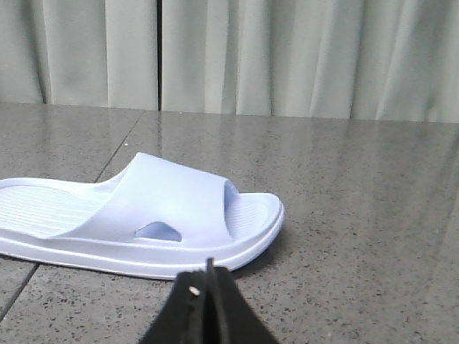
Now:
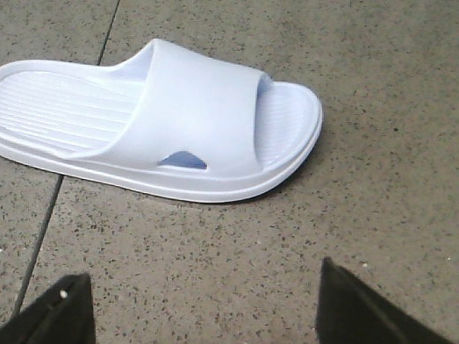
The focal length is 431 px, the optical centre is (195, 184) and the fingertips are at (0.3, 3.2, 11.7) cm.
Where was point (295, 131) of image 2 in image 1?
[261, 220]
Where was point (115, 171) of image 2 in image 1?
[91, 248]
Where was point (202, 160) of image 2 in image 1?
[176, 230]
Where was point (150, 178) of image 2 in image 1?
[126, 252]
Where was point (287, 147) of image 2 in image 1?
[255, 229]
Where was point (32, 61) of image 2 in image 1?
[27, 179]
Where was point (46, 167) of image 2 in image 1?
[24, 254]
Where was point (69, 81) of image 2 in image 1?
[58, 194]
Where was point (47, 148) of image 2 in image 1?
[27, 231]
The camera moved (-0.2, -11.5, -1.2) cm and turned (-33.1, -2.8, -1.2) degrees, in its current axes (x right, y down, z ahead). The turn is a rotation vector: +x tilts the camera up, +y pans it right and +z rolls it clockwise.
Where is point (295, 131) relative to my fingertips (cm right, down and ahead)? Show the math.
In image 1: (261, 220)
Lens distortion: small
Without the rotation = (261, 220) rotated by (33.1, 2.8, 1.2) degrees = (296, -47)
Shift in y = -47 - 131 = -178 px
Pixels from centre = -47 - 184 = -231 px
Depth = (focal length * move down - pixels from centre * move ahead) / shift = (431 * (-11.5) - (-231) * (-1.2)) / (-178) = (-4956.5 - 277.2) / (-178) = -5233.7 / (-178) = 29.4 cm
Right of the camera = (x - centre x) * depth / focal length = (295 - 195) * 29.4 / 431 = 6.8 cm
Down from the camera = (y - centre y) * depth / focal length = (131 - 184) * 29.4 / 431 = -3.6 cm
From the fingertips = (right, down, depth) - fingertips = (6.8, -3.6, 29.4) - (0.3, 3.2, 11.7) = (6.5, -6.8, 17.7) cm
Between the fingers? no
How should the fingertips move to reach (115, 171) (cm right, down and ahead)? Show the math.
In image 1: (91, 248)
Lens distortion: small
Without the rotation = (91, 248) rotated by (33.1, 2.8, 1.2) degrees = (107, -15)
Shift in y = -15 - 171 = -186 px
Pixels from centre = -15 - 184 = -199 px
Depth = (focal length * move down - pixels from centre * move ahead) / shift = (431 * (-11.5) - (-199) * (-1.2)) / (-186) = (-4956.5 - 238.8) / (-186) = -5195.3 / (-186) = 27.9 cm
Right of the camera = (x - centre x) * depth / focal length = (115 - 195) * 27.9 / 431 = -5.2 cm
Down from the camera = (y - centre y) * depth / focal length = (171 - 184) * 27.9 / 431 = -0.8 cm
From the fingertips = (right, down, depth) - fingertips = (-5.2, -0.8, 27.9) - (0.3, 3.2, 11.7) = (-5.5, -4.0, 16.2) cm
Between the fingers? no
